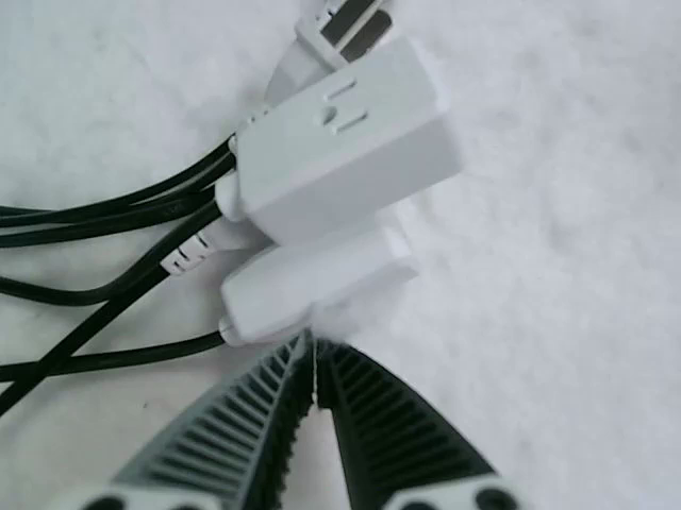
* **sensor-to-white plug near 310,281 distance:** 11.8 centimeters.
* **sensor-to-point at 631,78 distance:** 14.3 centimeters.
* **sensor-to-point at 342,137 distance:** 9.9 centimeters.
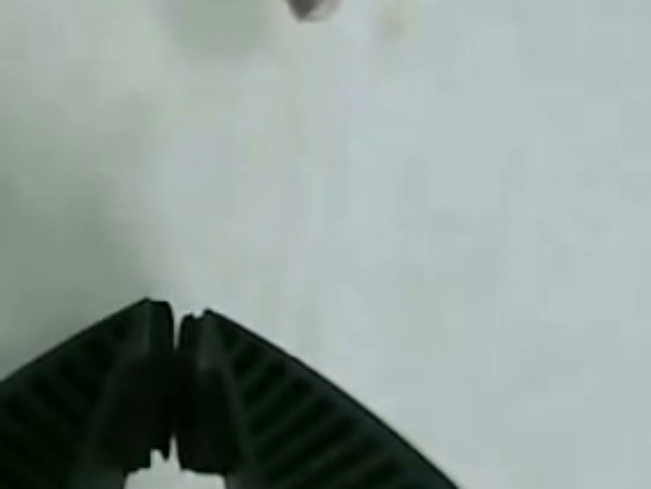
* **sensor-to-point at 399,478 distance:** 10.1 centimeters.
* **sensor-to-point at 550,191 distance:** 14.6 centimeters.
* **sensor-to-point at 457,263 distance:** 14.4 centimeters.
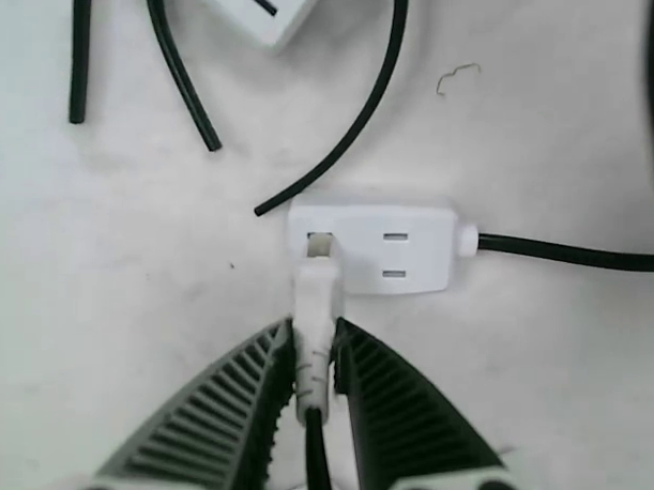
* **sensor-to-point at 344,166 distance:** 14.6 centimeters.
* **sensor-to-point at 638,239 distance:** 15.3 centimeters.
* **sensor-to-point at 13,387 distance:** 18.1 centimeters.
